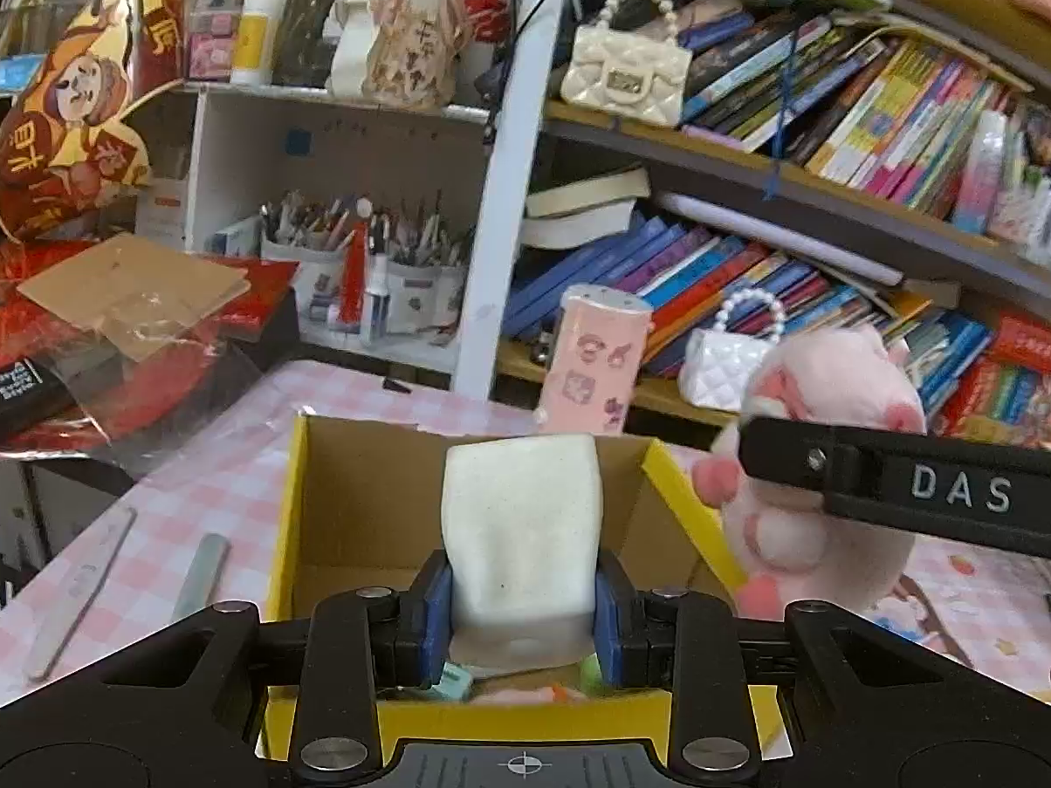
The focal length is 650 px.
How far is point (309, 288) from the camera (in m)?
0.83
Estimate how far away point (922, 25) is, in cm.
56.9
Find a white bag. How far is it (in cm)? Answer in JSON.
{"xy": [721, 360], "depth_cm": 70.4}
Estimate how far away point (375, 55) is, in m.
0.55
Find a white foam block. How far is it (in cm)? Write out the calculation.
Location: (522, 503)
Endpoints: (516, 438), (533, 669)
Size in pixels = sqrt((533 - 516)^2 + (669 - 438)^2) = 232 px
True size: about 4.9 cm
Distance = focal length * true size / size in pixels = 650 * 4.9 / 232 = 13.7 cm
